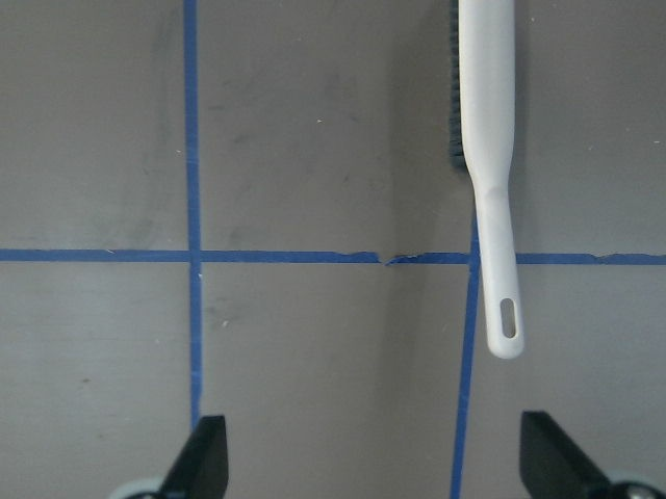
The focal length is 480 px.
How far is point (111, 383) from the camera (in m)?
0.410
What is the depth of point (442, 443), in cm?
43.9
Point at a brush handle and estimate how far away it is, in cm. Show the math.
Pixel: (503, 306)
Edge pixels: (492, 188), (507, 358)
Span in the image = sqrt((507 - 492)**2 + (358 - 188)**2) = 171 px
Physical span ~ 12.8 cm
Distance = focal length * physical span / span in the image = 480 * 12.8 / 171 = 35.9 cm
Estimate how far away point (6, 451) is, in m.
0.415
